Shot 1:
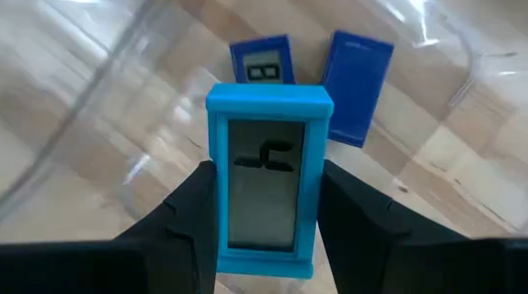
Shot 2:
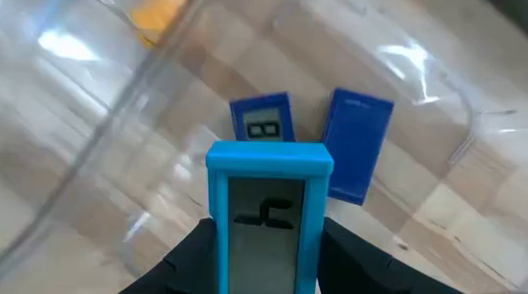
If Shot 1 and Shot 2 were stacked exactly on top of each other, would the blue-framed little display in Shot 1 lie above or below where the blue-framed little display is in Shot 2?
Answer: Above.
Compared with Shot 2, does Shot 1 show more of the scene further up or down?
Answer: Down.
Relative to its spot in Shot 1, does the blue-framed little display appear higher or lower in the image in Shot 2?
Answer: Lower.
